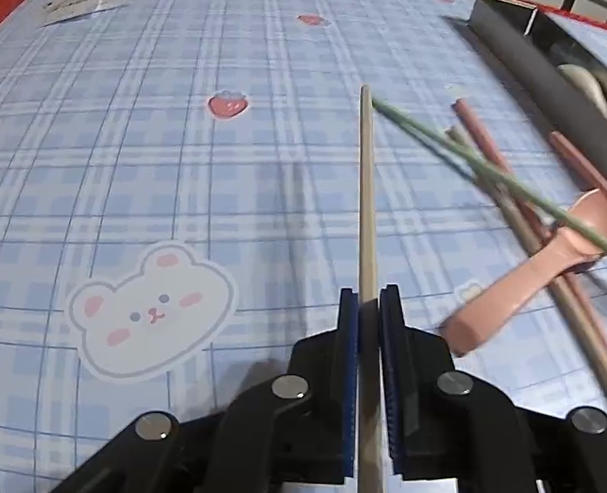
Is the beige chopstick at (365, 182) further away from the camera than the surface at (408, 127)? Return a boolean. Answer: false
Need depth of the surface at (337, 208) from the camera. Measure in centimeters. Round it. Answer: Depth: 20 centimeters.
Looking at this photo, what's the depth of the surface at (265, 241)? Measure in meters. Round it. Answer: Estimated at 0.19 meters.
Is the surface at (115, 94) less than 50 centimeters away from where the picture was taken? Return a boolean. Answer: true
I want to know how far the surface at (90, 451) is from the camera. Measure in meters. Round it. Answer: That's 0.12 meters.
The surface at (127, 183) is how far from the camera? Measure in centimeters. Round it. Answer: I'd say 20 centimeters.
